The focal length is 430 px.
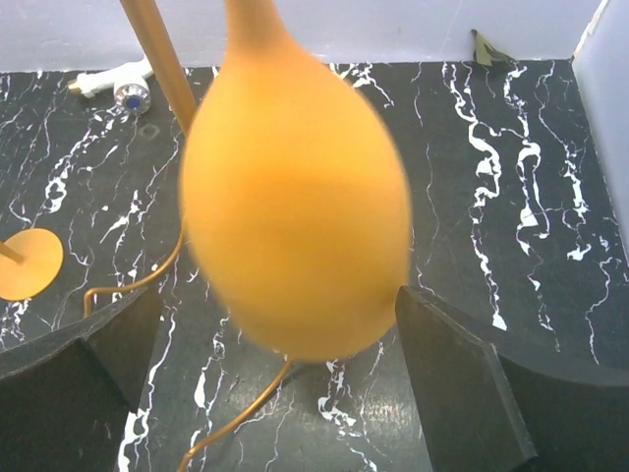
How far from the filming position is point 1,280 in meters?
0.381

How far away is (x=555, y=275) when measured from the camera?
368 mm

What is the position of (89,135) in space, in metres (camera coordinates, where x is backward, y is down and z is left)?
(-0.459, -0.113, 0.252)

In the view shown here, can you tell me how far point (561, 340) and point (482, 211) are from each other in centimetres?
12.4

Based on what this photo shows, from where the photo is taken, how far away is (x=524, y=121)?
1.446 ft

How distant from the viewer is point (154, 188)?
42.3cm

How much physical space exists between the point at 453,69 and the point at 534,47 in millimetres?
83

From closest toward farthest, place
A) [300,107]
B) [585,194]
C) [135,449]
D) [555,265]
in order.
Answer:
[300,107], [135,449], [555,265], [585,194]

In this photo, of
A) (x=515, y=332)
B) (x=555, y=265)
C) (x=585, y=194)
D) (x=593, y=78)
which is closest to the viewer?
(x=515, y=332)

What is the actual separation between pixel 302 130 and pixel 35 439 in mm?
83

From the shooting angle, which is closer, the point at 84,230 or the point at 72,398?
the point at 72,398

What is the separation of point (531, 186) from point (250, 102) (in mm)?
375

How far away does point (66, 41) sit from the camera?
477 mm

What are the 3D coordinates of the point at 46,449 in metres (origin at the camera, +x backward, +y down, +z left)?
(-0.070, 0.038, 0.047)

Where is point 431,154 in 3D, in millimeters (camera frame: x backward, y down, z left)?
(-427, -79, -114)

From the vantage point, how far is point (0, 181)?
0.436m

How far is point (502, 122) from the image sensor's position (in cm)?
44.1

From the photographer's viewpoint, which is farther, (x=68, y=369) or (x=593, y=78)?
(x=593, y=78)

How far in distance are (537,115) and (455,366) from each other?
1.400 ft

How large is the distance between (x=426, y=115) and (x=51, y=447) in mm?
442

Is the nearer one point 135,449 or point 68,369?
point 68,369

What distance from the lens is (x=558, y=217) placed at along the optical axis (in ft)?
1.285

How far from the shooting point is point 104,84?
1.557ft
